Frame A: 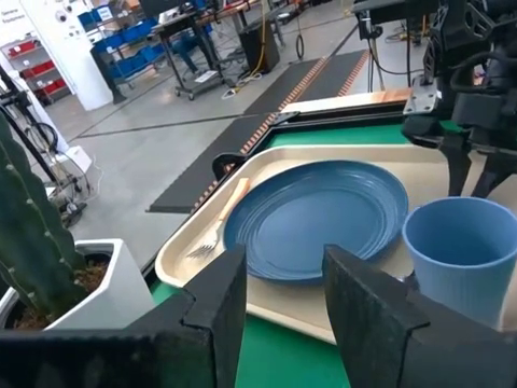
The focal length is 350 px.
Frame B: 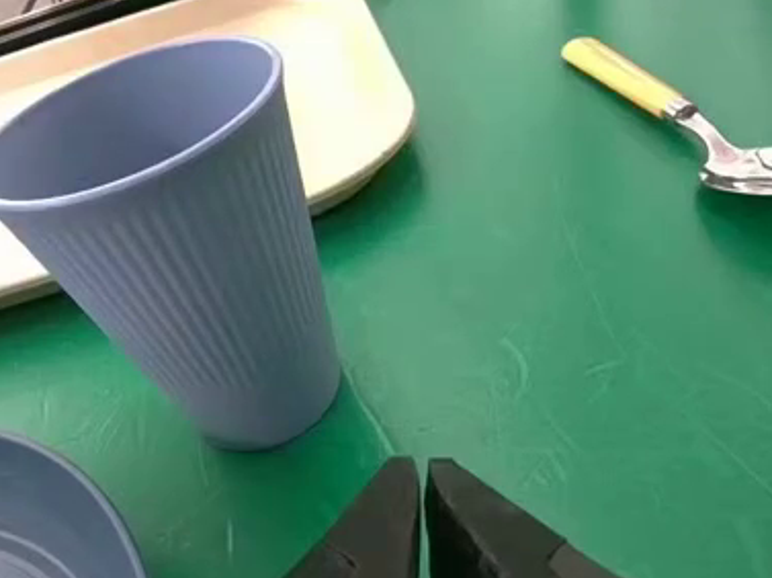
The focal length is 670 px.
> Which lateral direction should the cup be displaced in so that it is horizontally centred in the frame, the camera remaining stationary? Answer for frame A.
left
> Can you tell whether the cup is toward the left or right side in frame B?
left
